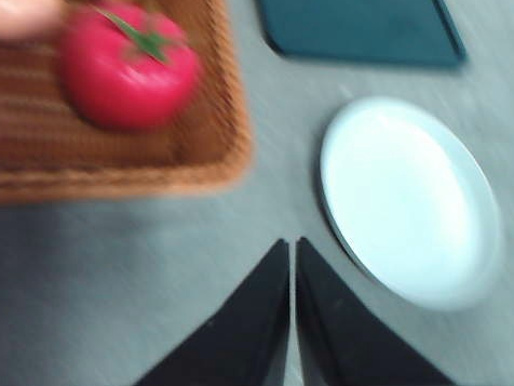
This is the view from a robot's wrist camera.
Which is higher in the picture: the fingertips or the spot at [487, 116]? The spot at [487, 116]
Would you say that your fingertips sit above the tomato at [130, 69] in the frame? No
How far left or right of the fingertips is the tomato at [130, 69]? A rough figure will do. Left by 9 centimeters
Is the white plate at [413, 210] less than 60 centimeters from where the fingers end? Yes
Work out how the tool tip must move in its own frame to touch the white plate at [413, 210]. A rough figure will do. Right by 10 centimeters, then down by 14 centimeters, then forward by 28 centimeters
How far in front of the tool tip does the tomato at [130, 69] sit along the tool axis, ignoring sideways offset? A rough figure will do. 17 centimeters
